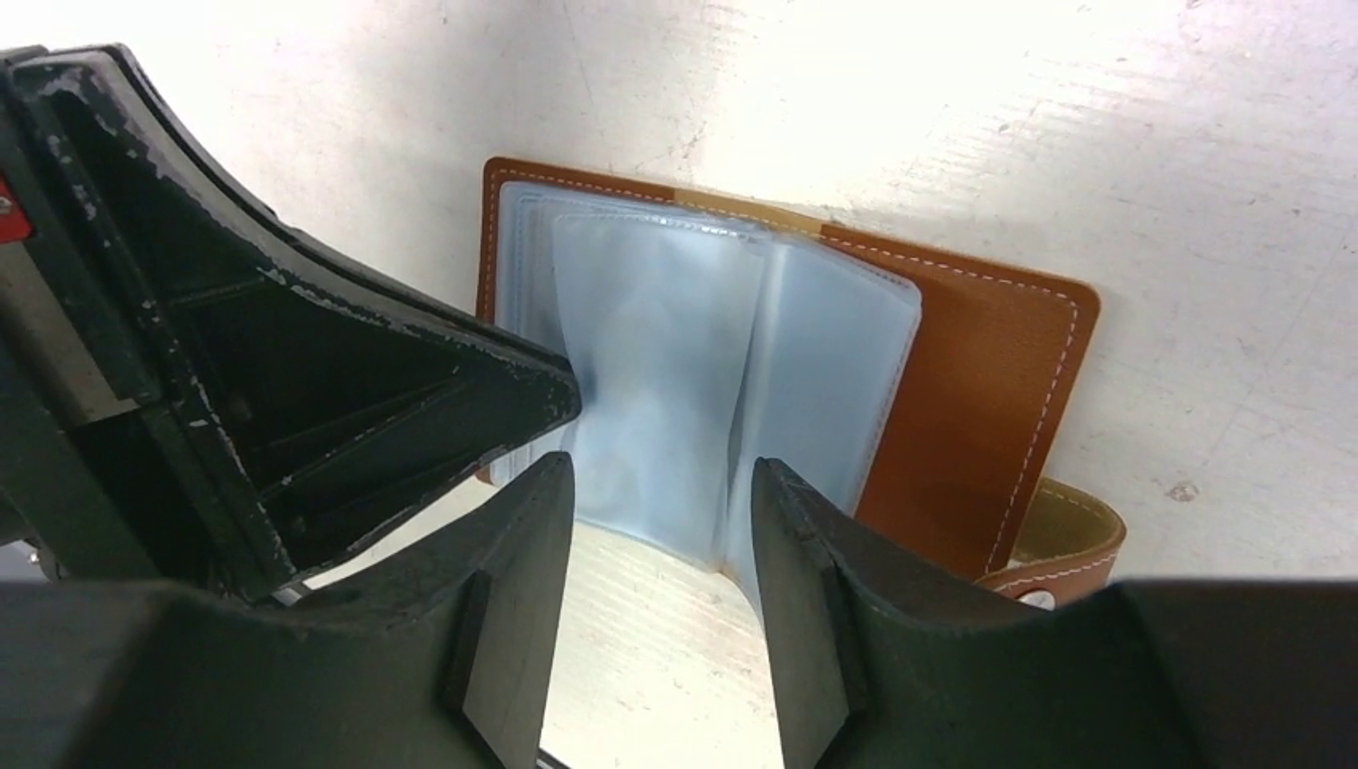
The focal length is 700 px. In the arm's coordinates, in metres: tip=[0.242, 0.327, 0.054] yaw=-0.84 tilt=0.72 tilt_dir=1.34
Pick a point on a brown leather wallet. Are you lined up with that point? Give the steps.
Brown leather wallet: at (964, 503)
Spot straight below the gripper: (728, 412)
Error right in the picture: about 0.060 m
Error up in the picture: about -0.016 m
Picture right, in the arm's axes = (cos(yaw), sin(yaw)) = (cos(-0.84), sin(-0.84)) = (0.667, -0.745)
Picture up, in the arm's axes = (-sin(yaw), cos(yaw)) = (0.745, 0.667)
Move = error right * picture right + error up * picture up = 0.060 * (0.667, -0.745) + (-0.016) * (0.745, 0.667) = (0.028, -0.055) m
Target = tip + move = (0.242, 0.327) + (0.028, -0.055) = (0.270, 0.272) m
Distance to move = sqrt(0.028^2 + (-0.055)^2) = 0.062 m
Lined up (within 0.02 m)? 0.062 >= 0.02, so no
